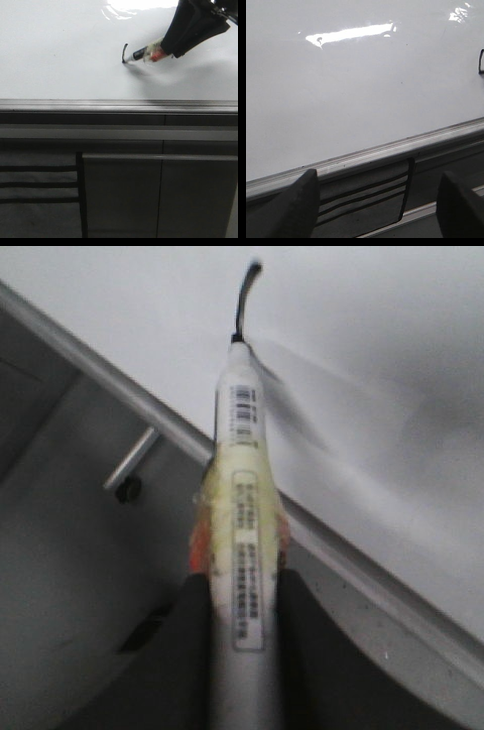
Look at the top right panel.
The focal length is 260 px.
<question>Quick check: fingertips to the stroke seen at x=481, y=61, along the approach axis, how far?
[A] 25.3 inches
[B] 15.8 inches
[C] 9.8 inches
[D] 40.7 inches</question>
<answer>C</answer>
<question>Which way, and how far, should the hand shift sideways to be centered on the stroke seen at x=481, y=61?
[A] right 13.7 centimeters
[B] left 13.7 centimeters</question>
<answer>A</answer>
